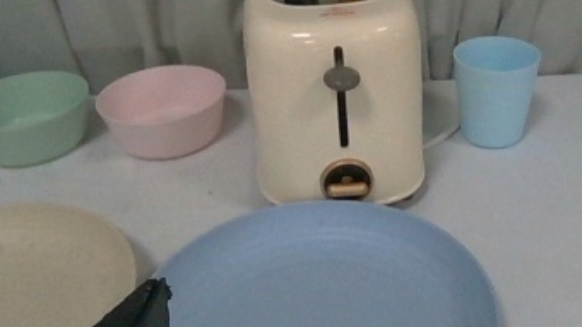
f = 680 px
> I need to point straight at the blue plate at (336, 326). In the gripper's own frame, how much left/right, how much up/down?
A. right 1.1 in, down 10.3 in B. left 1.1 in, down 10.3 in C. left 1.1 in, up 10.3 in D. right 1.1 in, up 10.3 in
B.
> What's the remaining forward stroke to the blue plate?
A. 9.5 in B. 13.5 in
A.
